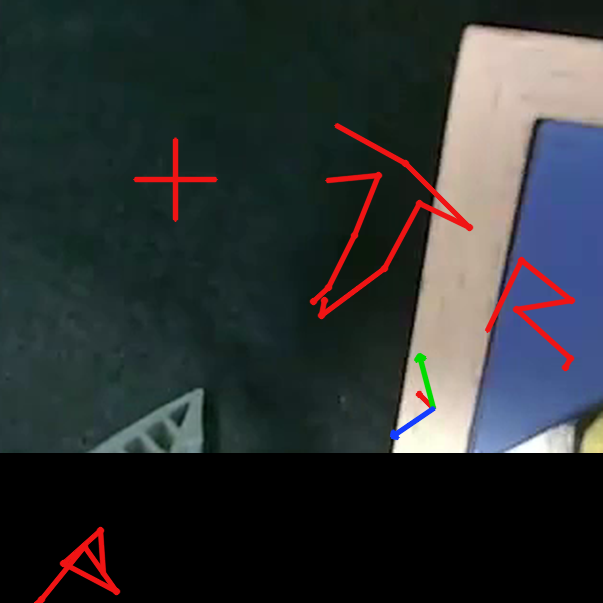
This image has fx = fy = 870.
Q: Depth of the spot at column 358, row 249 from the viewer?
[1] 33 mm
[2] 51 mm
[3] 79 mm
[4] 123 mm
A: 4
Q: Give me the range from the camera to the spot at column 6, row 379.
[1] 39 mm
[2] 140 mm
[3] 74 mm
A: 2
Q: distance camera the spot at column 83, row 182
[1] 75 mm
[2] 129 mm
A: 2
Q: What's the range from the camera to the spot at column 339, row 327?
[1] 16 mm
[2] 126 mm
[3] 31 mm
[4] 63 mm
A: 2
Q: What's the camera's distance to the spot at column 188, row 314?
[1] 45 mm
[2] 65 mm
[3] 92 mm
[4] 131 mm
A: 4
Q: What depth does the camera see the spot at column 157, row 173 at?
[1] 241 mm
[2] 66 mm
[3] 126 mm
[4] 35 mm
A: 3
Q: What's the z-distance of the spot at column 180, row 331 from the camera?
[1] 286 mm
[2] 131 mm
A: 2
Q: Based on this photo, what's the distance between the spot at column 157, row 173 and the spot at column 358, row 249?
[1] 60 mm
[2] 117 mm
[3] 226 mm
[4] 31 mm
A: 4
